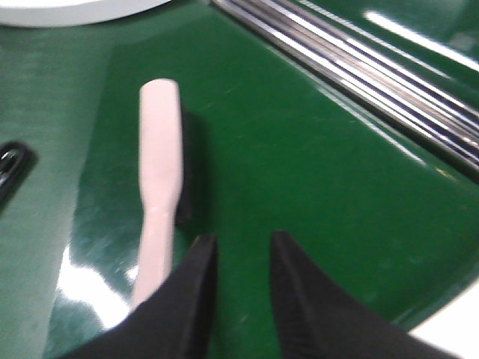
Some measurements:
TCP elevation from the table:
209 millimeters
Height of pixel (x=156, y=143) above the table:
55 millimeters
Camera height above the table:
327 millimeters
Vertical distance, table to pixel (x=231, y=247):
0 millimeters
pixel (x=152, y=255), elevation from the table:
73 millimeters
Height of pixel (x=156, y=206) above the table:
62 millimeters
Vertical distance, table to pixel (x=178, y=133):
51 millimeters
